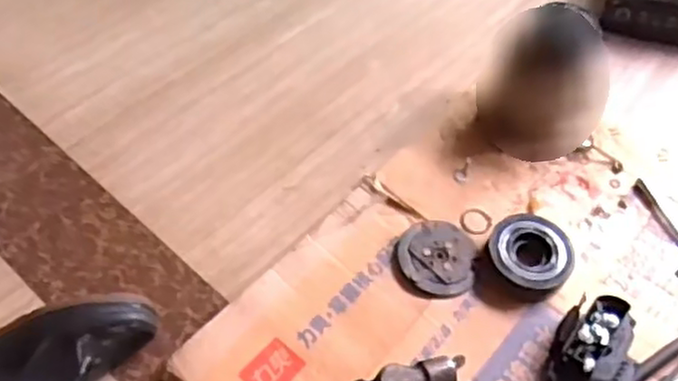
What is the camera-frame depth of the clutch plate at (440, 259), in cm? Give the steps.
Opposite edges: (395, 252), (476, 252)
True size across the line of sight ≈ 10.2 cm
Apparent size = 476 - 395 = 81 px
Focal length ≈ 710 px
Distance = focal length * true size / apparent size = 710 * 10.2 / 81 = 89.4 cm
